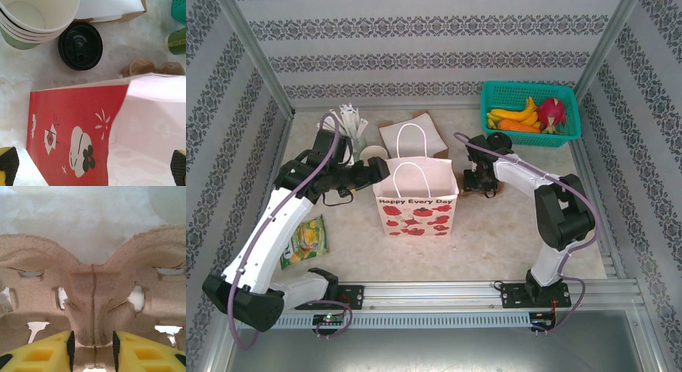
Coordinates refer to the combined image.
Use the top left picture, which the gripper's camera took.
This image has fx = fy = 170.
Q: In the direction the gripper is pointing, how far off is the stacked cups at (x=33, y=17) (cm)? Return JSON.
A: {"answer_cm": 21.5}
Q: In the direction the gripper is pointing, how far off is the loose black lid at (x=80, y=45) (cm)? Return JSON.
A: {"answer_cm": 27.5}
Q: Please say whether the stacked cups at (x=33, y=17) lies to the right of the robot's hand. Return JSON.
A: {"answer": false}
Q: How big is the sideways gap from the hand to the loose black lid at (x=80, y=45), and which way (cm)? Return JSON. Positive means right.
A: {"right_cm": -2.9}
